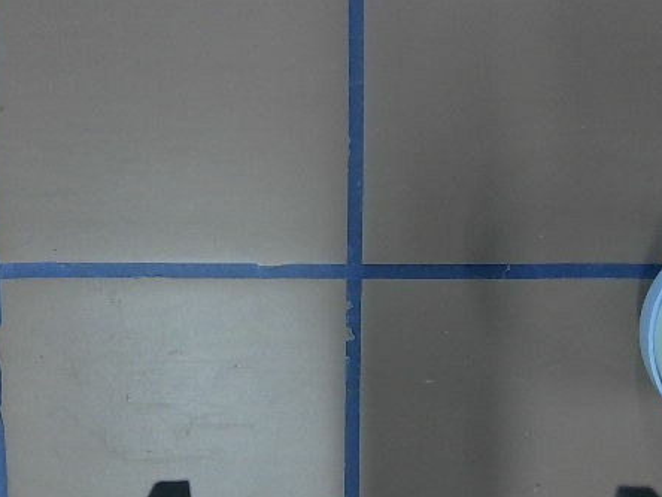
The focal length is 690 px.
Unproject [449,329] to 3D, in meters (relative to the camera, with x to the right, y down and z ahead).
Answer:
(0.079, 0.054, 0.461)

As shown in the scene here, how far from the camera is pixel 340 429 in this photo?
466 millimetres

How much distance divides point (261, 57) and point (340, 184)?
9.6cm

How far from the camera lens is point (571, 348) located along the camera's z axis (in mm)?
461

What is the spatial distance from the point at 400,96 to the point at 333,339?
16.5 cm

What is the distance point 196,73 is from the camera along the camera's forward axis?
450 millimetres

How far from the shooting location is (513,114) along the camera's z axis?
45.0 centimetres

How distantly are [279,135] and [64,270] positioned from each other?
0.170m

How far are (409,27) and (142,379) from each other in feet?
0.954

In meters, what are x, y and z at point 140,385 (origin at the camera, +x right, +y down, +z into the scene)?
(-0.129, 0.093, 0.465)

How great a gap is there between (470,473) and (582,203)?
0.196 metres

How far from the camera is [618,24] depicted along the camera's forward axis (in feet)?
1.461

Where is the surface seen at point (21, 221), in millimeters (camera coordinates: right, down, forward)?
(-206, -18, 459)

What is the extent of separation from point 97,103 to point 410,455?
12.33 inches

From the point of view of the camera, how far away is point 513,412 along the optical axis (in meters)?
0.465

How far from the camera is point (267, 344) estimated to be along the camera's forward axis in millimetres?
462

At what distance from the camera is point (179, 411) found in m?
0.466

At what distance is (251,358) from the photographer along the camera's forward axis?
0.463 metres
